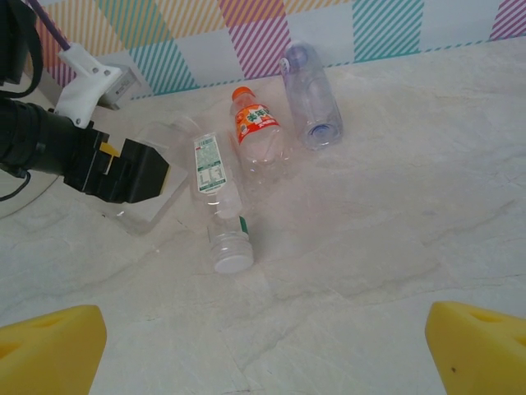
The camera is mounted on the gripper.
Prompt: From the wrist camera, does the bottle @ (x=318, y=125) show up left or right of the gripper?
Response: right

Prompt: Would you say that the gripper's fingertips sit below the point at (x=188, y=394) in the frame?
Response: no

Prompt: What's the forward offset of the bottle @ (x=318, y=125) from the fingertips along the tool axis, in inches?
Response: roughly 12 inches

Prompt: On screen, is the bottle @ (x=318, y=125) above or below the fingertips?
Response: above

